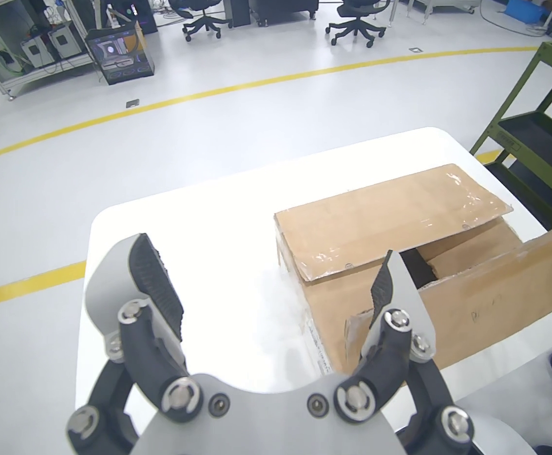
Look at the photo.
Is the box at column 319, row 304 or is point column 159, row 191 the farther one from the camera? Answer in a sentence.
My answer is point column 159, row 191.
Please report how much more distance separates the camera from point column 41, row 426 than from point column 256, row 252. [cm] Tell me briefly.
Roughly 26 cm farther from the camera.
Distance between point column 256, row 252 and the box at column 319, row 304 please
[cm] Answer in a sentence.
It comes to 24 cm.
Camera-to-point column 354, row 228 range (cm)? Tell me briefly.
Roughly 31 cm.
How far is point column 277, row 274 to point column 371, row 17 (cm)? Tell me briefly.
Best guess: 417 cm.
